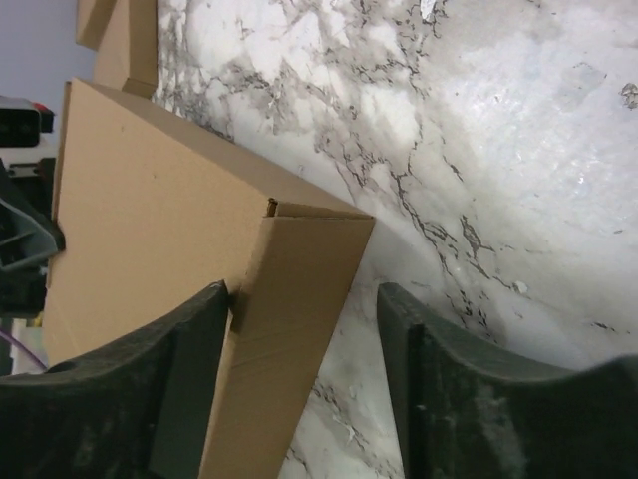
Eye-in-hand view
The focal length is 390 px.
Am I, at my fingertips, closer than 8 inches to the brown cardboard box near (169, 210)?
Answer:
yes
